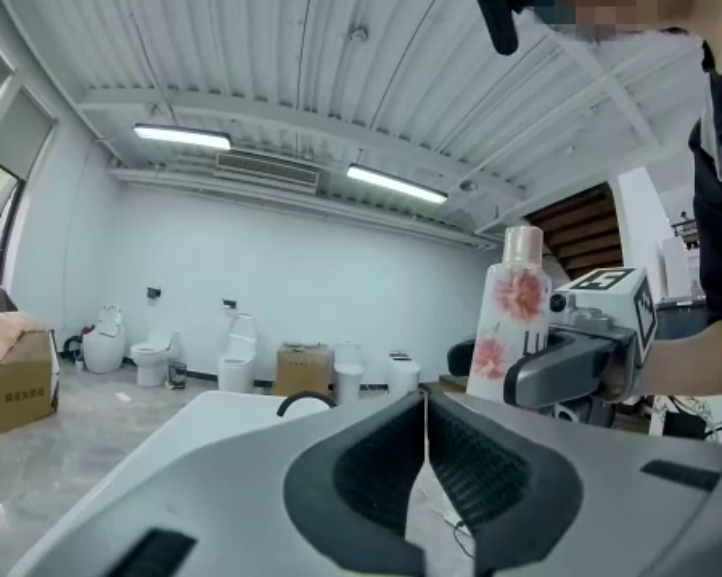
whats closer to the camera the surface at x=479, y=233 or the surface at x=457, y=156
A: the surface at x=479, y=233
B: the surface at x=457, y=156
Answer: B: the surface at x=457, y=156
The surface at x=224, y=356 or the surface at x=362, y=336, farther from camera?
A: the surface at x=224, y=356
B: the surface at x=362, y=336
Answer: B: the surface at x=362, y=336
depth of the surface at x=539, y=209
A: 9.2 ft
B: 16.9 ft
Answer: A: 9.2 ft
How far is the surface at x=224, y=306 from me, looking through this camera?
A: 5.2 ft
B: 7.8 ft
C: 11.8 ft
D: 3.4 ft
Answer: C: 11.8 ft
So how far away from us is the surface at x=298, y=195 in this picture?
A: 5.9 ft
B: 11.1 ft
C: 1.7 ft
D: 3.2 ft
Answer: B: 11.1 ft
